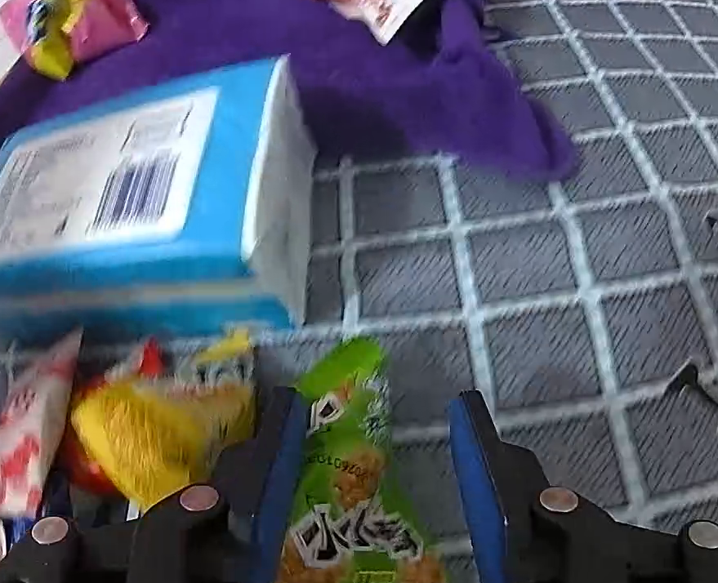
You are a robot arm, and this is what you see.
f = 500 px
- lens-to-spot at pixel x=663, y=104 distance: 20 cm
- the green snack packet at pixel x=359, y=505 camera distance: 12 cm
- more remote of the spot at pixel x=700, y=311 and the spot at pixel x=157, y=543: The spot at pixel x=700, y=311
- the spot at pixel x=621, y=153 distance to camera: 19 cm
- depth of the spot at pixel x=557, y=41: 23 cm
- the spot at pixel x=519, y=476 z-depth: 8 cm
